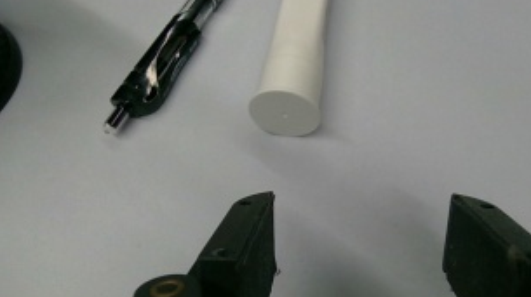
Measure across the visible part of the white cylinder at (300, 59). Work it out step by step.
Actual span: about 2.1 cm
Opposite edges: (267, 57), (323, 61)
Span in the image = sqrt((323 - 267)^2 + (61 - 57)^2) = 56 px
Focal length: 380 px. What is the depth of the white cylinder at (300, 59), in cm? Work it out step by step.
Distance from the camera = focal length * actual span / span in the image = 380 * 2.1 / 56 = 14.2 cm
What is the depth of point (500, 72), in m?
0.165
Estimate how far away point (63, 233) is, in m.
0.134
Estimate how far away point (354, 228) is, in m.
0.135
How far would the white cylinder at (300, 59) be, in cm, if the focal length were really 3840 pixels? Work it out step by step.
Distance from the camera = focal length * actual span / span in the image = 3840 * 2.1 / 56 = 144.0 cm
